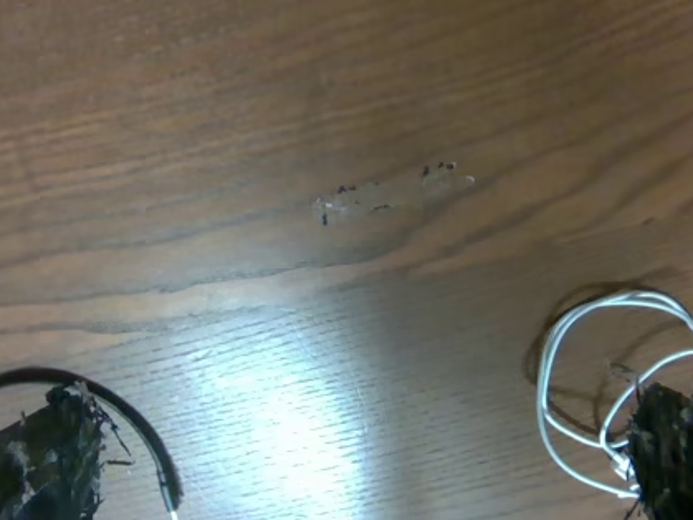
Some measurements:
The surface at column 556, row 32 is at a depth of 247mm.
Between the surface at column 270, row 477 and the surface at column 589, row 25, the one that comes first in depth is the surface at column 589, row 25.
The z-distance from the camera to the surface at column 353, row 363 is 291mm.
